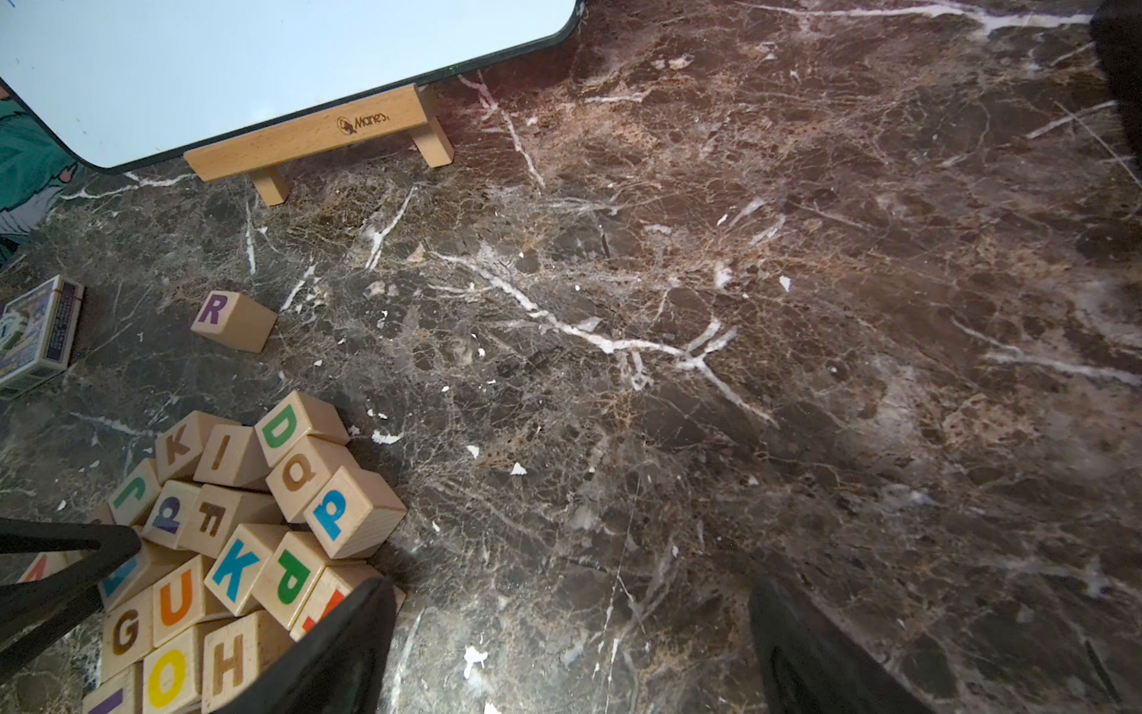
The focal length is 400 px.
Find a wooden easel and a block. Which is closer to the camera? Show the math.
Wooden easel: pixel (402, 110), depth ≈ 25.4 cm
Block: pixel (354, 511), depth ≈ 19.0 cm
Comparison: 19.0 < 25.4
Closer to the camera: block
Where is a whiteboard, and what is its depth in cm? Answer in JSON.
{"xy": [140, 78], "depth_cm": 27.4}
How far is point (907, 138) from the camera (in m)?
0.218
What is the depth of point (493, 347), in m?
0.238
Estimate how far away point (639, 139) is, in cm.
26.6
